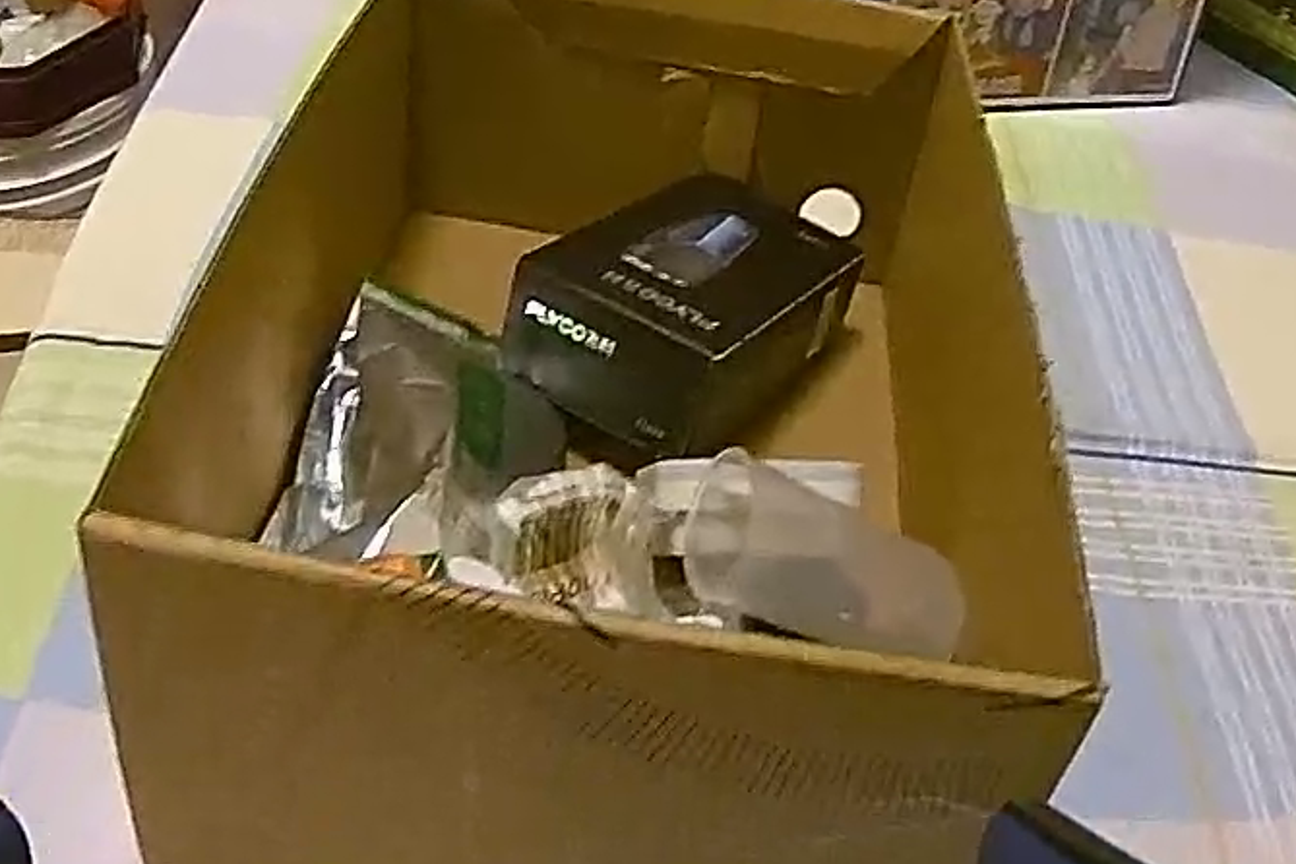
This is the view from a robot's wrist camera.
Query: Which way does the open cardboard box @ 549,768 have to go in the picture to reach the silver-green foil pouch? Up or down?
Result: up
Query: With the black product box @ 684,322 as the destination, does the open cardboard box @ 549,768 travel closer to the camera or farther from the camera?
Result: farther
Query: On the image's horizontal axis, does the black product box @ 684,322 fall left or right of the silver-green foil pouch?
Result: right
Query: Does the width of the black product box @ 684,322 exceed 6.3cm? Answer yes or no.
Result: Yes
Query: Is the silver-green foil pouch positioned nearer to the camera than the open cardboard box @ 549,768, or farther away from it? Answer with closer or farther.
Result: farther
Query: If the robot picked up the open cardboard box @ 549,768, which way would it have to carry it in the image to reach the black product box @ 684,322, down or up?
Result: up
